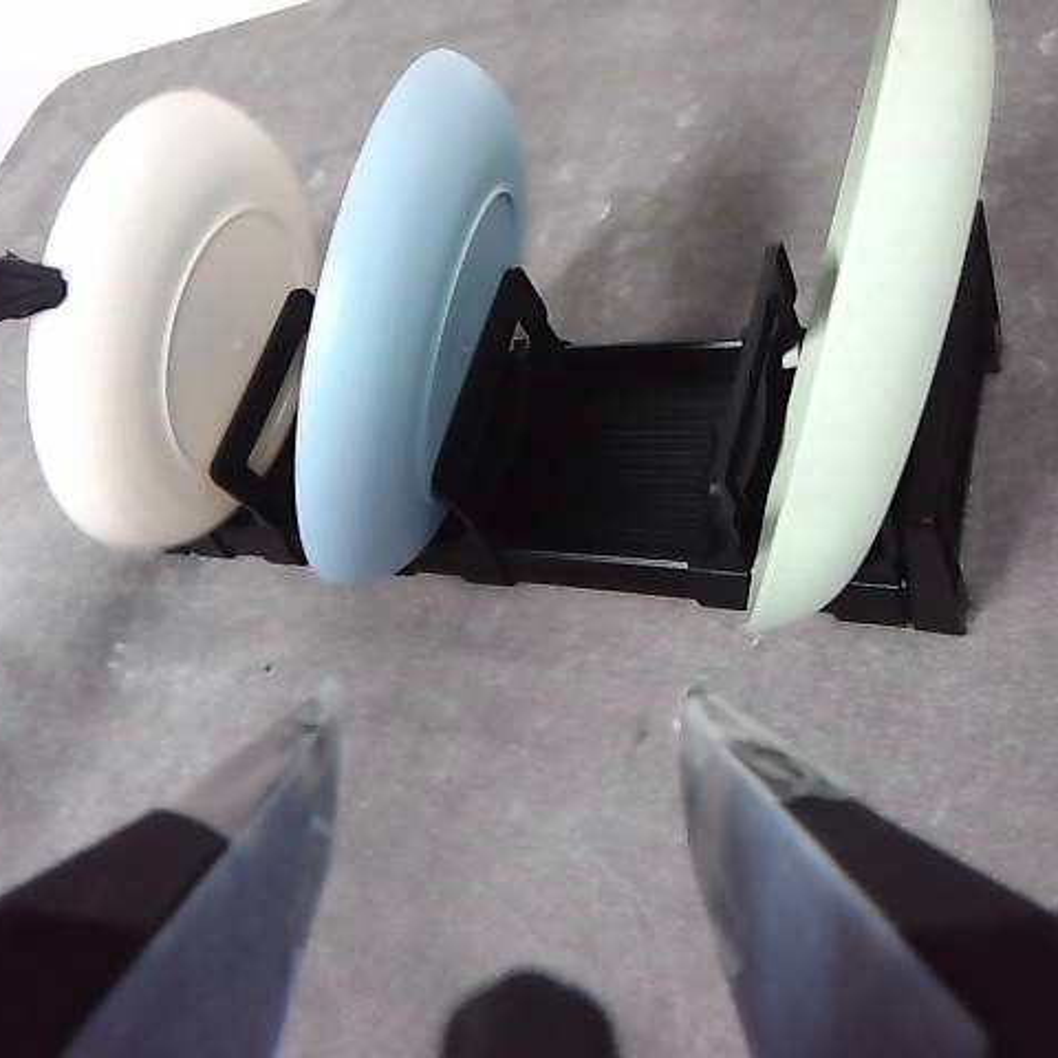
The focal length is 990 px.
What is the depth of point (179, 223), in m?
0.399
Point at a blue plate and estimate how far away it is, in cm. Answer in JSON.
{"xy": [424, 243], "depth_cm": 29.7}
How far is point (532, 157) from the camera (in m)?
0.567
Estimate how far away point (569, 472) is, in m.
0.437
